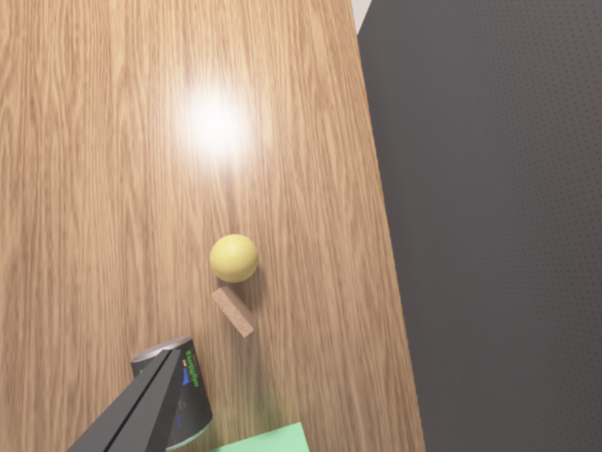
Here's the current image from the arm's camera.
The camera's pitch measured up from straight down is 13 degrees.
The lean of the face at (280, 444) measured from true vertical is 0 degrees.
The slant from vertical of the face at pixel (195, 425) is 51 degrees.
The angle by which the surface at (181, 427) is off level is 16 degrees.
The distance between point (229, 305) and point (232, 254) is 3 inches.
